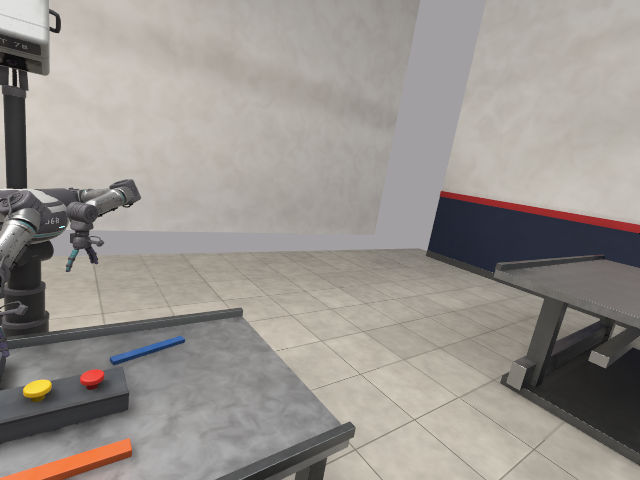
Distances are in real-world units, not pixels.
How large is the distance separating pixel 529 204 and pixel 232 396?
5.886 meters

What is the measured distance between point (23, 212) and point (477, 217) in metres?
6.386

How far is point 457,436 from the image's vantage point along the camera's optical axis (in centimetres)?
200.8

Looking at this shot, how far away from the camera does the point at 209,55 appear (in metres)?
5.278

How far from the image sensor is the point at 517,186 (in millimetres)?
5587

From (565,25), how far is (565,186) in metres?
2.420

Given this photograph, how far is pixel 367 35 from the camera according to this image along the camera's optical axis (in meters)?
6.873

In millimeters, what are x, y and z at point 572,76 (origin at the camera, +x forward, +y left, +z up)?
(4979, -3742, 2423)

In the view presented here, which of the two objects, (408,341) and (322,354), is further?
(408,341)

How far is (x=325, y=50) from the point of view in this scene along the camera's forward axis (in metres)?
6.414

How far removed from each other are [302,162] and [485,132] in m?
3.418

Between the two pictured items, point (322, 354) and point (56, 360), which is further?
point (322, 354)

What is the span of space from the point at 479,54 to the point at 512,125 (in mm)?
1553

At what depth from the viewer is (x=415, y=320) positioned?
3609mm

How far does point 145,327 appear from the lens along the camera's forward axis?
116.8 centimetres

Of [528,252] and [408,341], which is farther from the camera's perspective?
[528,252]

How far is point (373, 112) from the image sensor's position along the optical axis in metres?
7.488

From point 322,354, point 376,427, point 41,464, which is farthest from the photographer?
point 322,354

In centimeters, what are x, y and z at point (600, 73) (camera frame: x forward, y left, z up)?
(471.7, -393.8, 233.8)

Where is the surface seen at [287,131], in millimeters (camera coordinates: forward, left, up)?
(6393, 618, 2065)

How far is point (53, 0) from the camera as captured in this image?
411.9 cm

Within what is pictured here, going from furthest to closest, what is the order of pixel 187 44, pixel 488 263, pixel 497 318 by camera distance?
pixel 488 263, pixel 187 44, pixel 497 318

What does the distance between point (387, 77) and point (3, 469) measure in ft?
26.920
